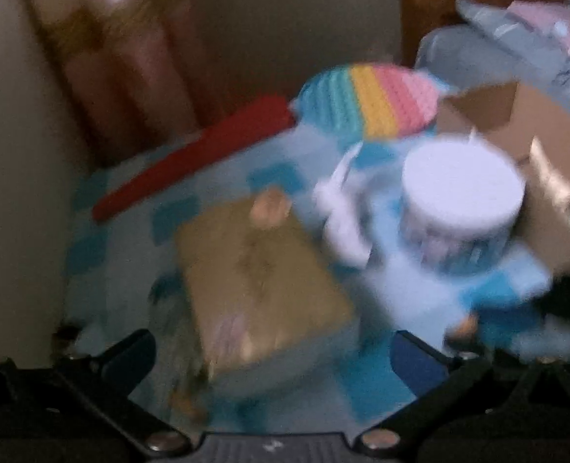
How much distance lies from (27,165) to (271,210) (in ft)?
0.922

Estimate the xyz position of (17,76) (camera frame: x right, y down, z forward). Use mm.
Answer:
(-319, -191, 323)

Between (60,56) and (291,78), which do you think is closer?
(60,56)

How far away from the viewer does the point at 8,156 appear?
0.282 metres

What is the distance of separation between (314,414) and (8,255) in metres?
0.276

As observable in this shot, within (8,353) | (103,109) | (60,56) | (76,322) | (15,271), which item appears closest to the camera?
(8,353)

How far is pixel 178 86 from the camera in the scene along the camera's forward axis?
1.613 feet

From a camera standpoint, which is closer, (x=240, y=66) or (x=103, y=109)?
(x=103, y=109)

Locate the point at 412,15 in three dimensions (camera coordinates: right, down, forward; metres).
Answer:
(0.398, -0.672, 0.940)

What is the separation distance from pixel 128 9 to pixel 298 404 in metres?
0.474

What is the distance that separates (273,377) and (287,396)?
0.089 ft

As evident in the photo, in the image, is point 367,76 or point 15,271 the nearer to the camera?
point 15,271

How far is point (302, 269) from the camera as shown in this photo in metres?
0.224

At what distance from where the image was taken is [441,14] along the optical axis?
0.914 metres

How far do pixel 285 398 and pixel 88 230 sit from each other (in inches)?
11.67

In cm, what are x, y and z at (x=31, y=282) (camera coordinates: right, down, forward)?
(-22.8, 4.4, 26.9)

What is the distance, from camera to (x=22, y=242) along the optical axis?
273mm

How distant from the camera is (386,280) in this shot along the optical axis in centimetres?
27.8

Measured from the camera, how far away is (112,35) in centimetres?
39.9

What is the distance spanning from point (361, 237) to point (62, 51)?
507mm

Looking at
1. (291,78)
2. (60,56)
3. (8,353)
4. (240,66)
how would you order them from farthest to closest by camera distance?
(291,78), (240,66), (60,56), (8,353)

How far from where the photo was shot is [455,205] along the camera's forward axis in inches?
9.02

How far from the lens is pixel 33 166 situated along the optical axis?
13.07 inches
